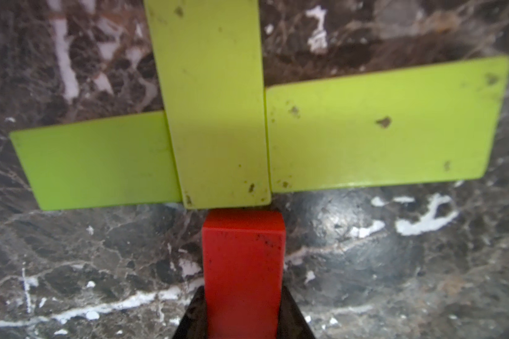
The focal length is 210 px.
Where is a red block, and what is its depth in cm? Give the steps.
Pixel: (244, 236)
Edges: (204, 281), (281, 287)
Size in the image = √((281 − 204)² + (287 − 281)²) = 77 px
Physical size ≈ 2.8 cm
Depth = focal length × physical size ÷ size in the image = 210 × 2.8 ÷ 77 = 7.6 cm
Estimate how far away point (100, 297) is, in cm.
10.9
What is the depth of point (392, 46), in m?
0.063
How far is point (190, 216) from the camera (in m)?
0.089
